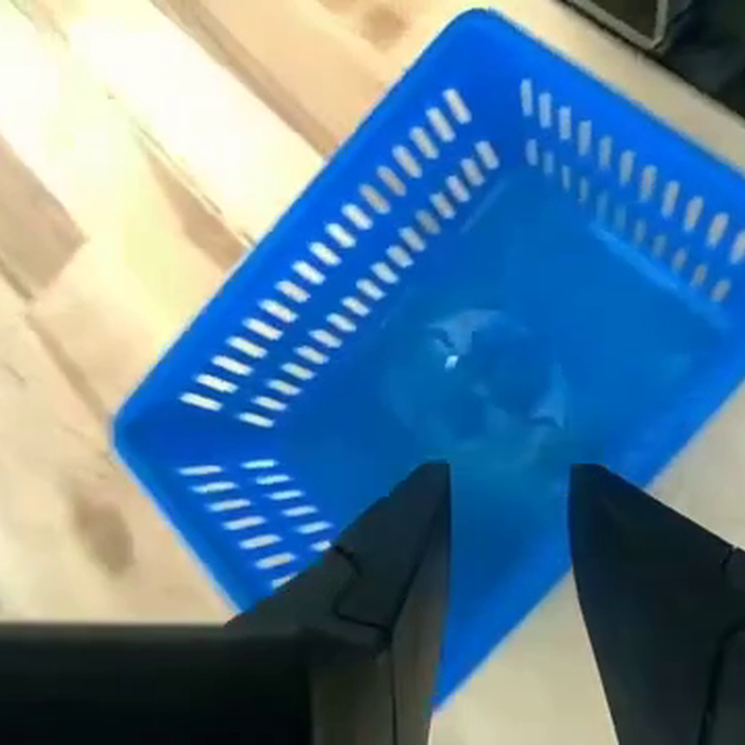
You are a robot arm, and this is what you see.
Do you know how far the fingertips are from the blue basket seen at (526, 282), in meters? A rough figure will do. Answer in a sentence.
The distance separating the blue basket seen at (526, 282) from the fingertips is 0.12 m.
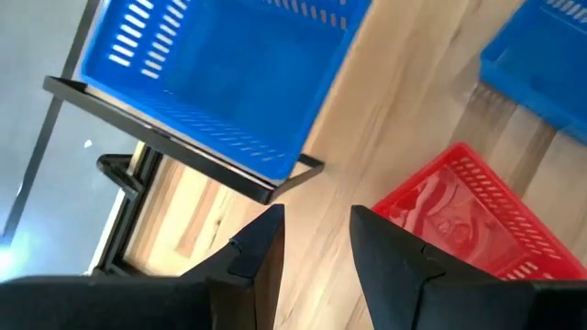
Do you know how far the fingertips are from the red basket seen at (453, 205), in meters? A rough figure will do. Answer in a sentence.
The distance separating the red basket seen at (453, 205) from the fingertips is 0.27 m.
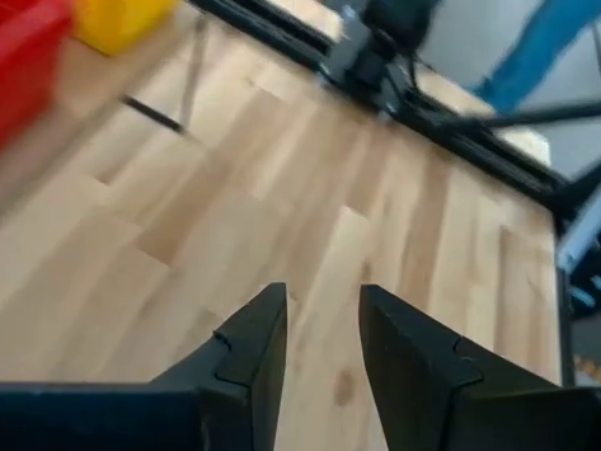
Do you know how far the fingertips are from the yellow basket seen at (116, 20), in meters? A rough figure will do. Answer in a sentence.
The distance separating the yellow basket seen at (116, 20) from the fingertips is 0.26 m.
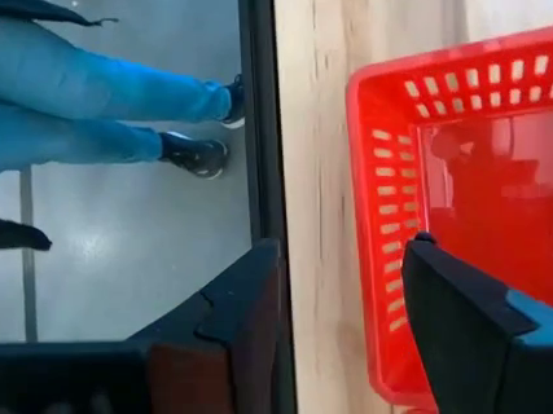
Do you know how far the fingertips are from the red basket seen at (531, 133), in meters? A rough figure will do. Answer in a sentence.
The distance separating the red basket seen at (531, 133) from the fingertips is 0.11 m.
